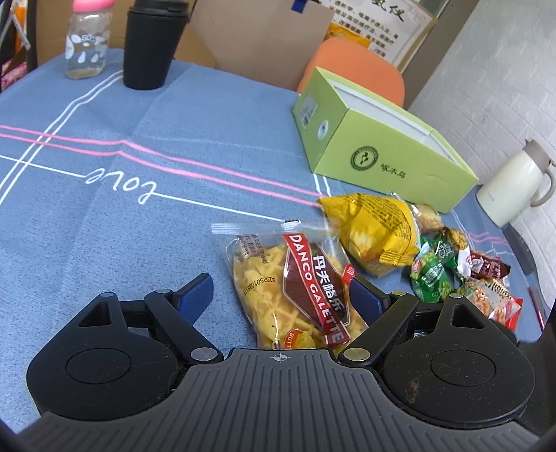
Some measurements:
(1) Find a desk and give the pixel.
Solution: x=104, y=216
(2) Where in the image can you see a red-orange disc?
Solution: Red-orange disc not found.
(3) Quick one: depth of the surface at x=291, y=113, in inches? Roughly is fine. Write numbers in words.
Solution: Fifteen inches.
